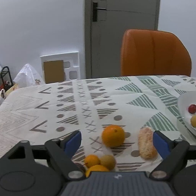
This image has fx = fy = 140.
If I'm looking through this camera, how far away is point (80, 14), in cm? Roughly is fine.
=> roughly 135 centimetres
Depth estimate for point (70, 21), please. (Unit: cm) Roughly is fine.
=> roughly 137 centimetres
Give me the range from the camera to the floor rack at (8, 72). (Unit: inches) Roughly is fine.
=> roughly 59 inches
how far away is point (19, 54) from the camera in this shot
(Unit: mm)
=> roughly 1463 millimetres
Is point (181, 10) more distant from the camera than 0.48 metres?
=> yes
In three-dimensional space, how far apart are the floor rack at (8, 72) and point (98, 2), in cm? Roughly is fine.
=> roughly 132 centimetres
